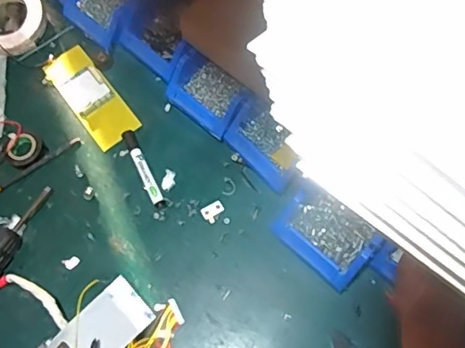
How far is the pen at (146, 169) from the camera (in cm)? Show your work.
Edges: (125, 131), (161, 208)
True span parallel to the image plane ≈ 12.5 cm
Span in pixels = √((161 − 125)² + (208 − 131)²) = 85 px
Focal length ≈ 520 px
Depth = focal length × true span ÷ span in pixels = 520 × 12.5 ÷ 85 = 76.5 cm
